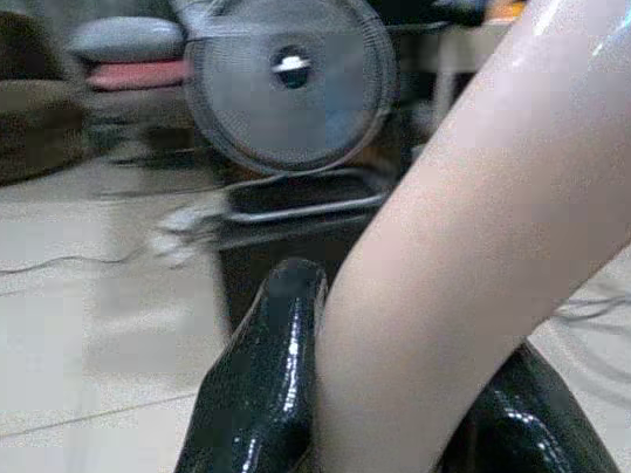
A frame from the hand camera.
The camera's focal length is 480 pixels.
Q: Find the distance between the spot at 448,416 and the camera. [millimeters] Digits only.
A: 61
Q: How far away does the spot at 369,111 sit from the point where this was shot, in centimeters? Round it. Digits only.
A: 99
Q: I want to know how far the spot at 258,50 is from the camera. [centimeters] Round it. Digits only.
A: 95
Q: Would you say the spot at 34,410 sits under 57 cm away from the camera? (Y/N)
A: N.
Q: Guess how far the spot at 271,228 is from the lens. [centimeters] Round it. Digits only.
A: 99
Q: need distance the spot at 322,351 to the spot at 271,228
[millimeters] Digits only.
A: 929
